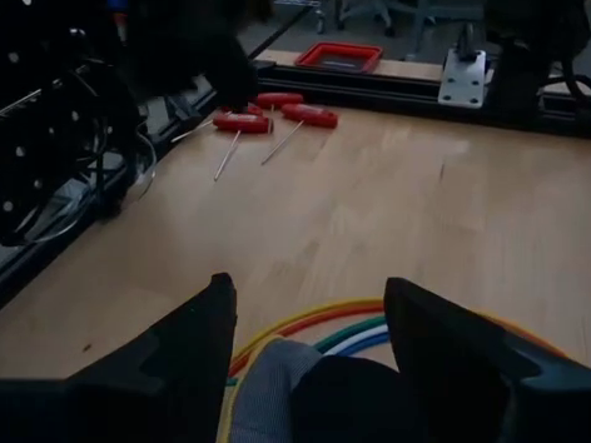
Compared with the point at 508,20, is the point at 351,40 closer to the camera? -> no
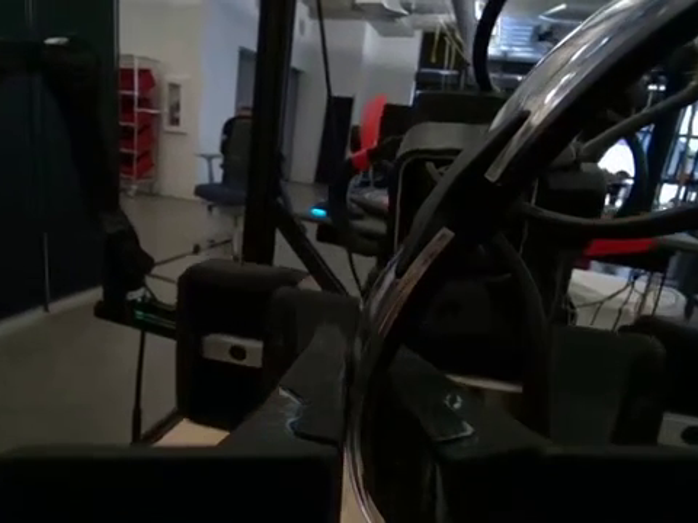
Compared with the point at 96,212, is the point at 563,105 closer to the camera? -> yes
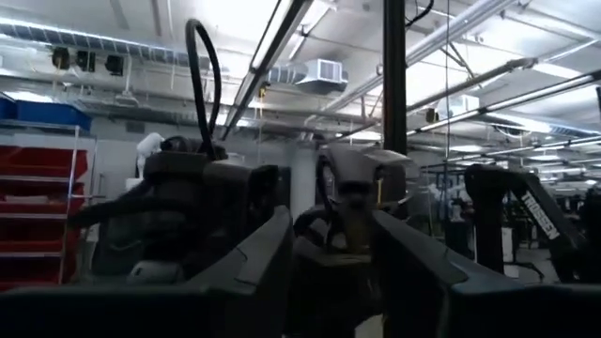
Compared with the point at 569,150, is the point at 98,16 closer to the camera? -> yes
